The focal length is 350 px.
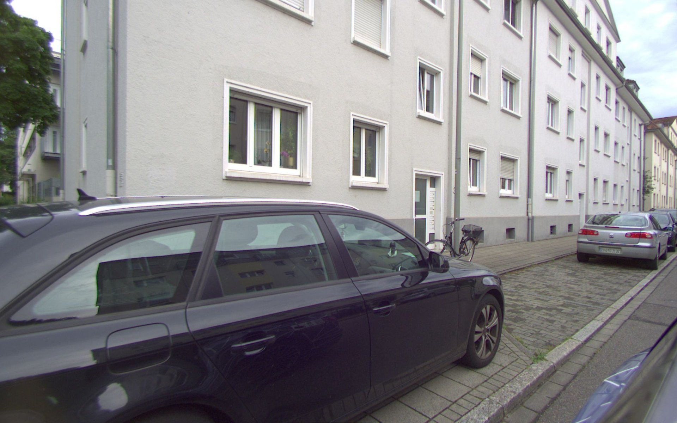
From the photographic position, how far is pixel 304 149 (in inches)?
278

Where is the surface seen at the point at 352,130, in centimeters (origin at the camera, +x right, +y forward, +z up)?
(41, 780, 164)

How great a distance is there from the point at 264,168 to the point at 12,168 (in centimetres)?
7500

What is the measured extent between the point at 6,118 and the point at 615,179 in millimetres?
34841

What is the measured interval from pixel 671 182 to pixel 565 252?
55.0 meters

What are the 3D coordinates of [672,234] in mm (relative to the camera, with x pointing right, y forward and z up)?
(10358, 10721, -806)

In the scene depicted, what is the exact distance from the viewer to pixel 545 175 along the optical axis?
1526 centimetres

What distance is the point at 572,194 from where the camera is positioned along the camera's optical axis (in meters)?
18.4

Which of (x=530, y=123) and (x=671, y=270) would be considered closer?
(x=671, y=270)

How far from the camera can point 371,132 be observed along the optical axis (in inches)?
355

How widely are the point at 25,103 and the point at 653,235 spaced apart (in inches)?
840

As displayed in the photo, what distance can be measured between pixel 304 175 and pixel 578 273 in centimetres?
656

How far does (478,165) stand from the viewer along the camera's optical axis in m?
12.2

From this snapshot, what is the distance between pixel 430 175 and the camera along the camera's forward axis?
34.1 ft

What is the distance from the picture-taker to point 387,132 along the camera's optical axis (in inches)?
337

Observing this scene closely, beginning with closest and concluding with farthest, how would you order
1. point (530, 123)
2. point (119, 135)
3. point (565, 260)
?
point (119, 135), point (565, 260), point (530, 123)

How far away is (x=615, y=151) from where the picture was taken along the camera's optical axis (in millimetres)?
24385

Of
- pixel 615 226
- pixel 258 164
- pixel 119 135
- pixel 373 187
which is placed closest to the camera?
pixel 119 135

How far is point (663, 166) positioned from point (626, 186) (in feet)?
82.4

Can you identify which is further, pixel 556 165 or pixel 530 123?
pixel 556 165

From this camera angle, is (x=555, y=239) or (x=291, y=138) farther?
(x=555, y=239)

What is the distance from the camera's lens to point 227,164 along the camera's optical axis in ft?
19.8

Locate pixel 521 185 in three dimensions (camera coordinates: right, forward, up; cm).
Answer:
(752, 1403, 84)
